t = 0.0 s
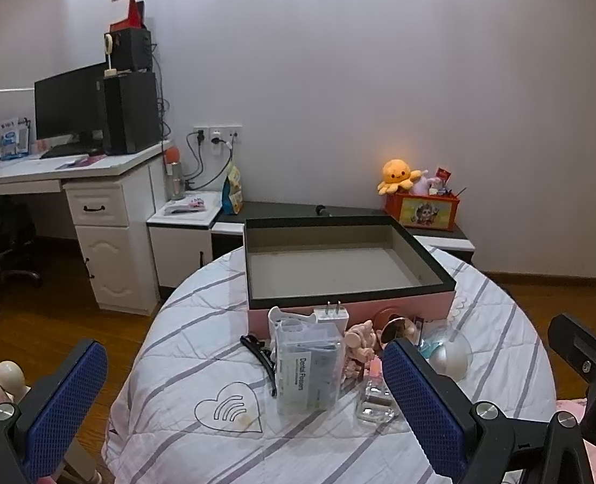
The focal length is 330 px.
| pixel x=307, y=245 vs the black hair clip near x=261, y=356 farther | Pixel x=307, y=245 |
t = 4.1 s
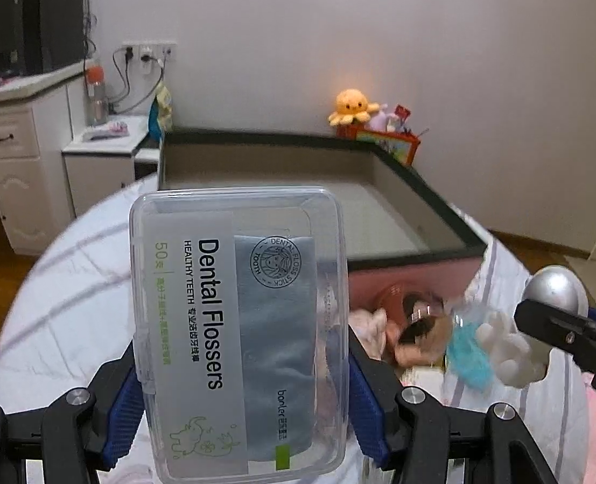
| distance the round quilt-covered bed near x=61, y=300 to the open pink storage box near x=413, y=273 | 10.6 in |
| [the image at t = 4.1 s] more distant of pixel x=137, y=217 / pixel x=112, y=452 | Pixel x=137, y=217 |
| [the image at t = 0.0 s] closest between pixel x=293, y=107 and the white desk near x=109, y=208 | The white desk near x=109, y=208 |
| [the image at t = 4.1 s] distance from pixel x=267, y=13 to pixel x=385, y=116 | 24.8 in |
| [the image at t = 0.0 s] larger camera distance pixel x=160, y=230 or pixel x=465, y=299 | Pixel x=160, y=230 |
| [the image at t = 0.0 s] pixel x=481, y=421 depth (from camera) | 2.5 in |
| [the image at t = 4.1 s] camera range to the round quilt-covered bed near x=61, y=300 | 7.7 in |
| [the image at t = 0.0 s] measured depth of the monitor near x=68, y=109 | 52.1 in |
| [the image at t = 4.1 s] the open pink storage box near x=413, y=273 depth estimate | 9.8 in |
